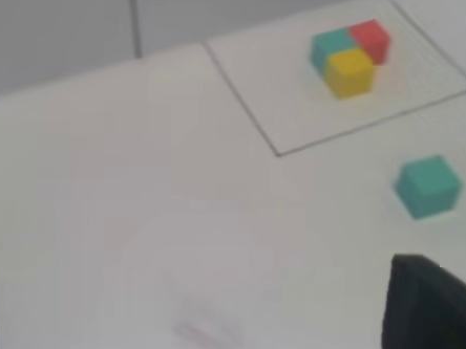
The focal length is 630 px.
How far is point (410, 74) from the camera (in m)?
0.760
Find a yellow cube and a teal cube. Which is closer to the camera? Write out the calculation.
Yellow cube: pixel (350, 69), depth: about 72.4 cm
Teal cube: pixel (428, 187), depth: about 59.3 cm
Depths: 59.3 < 72.4
Closer: teal cube
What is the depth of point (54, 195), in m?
0.686
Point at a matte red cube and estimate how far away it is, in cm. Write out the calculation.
Location: (373, 38)
Opposite edges: (360, 24), (386, 54)
Apparent size = sqrt((386 - 360)^2 + (54 - 24)^2) = 40 px
Actual size: about 4.8 cm
Distance = focal length * actual size / apparent size = 630 * 4.8 / 40 = 75.6 cm
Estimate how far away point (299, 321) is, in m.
0.552
